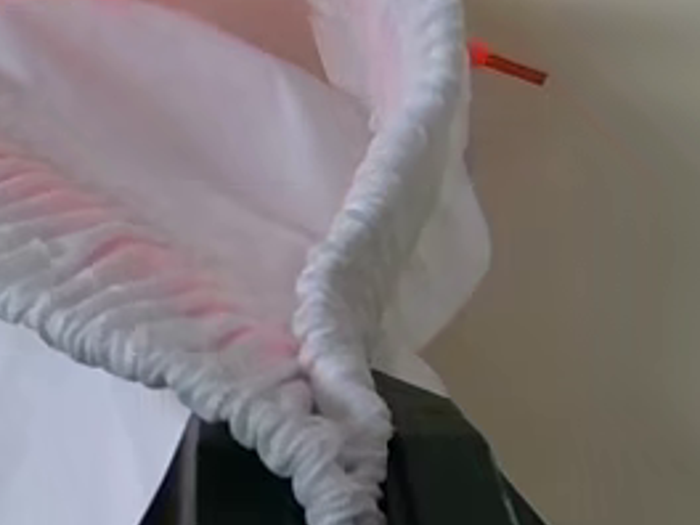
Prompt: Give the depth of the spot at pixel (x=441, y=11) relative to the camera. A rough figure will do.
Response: 9 centimetres

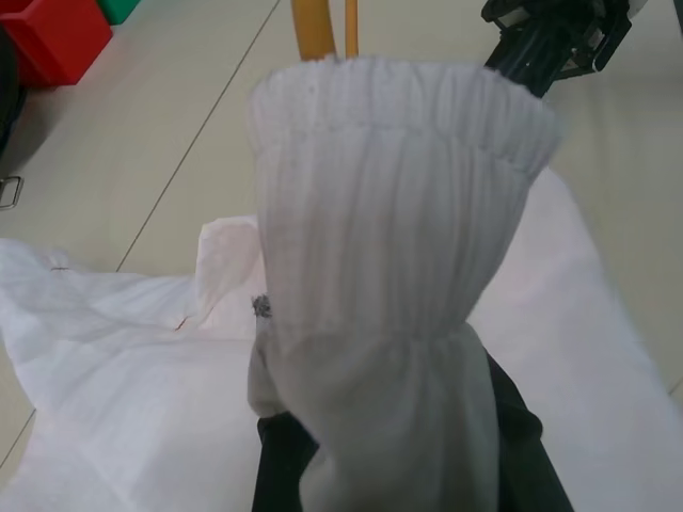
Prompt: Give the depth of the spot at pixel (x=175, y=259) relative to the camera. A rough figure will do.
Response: 28 centimetres

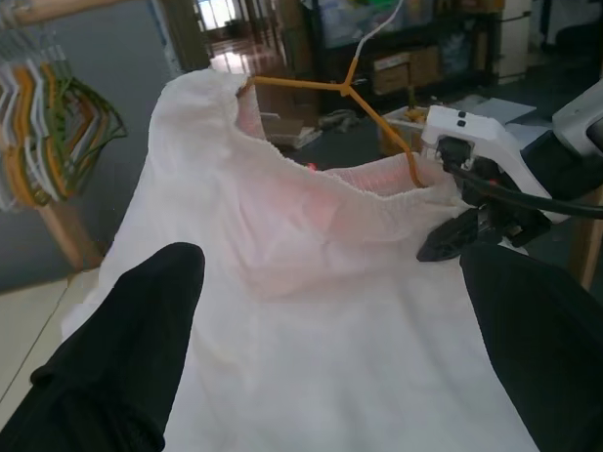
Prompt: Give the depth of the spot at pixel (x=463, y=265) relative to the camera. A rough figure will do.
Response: 10 centimetres

